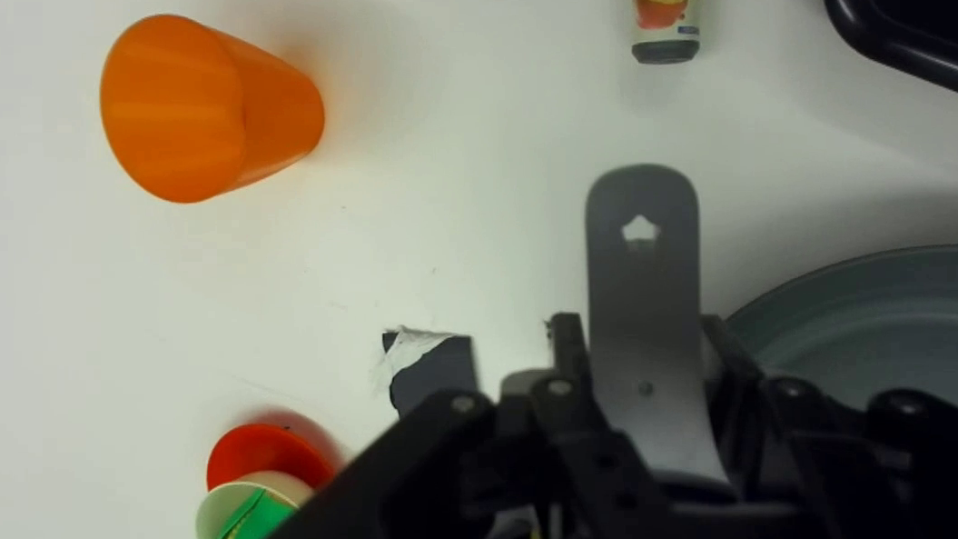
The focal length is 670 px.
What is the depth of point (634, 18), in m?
0.277
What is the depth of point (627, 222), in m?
0.141
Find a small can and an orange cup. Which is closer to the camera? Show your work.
Small can: pixel (666, 3), depth ≈ 26.6 cm
Orange cup: pixel (199, 112), depth ≈ 34.0 cm
Depths: 26.6 < 34.0
Closer: small can
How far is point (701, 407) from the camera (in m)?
0.143
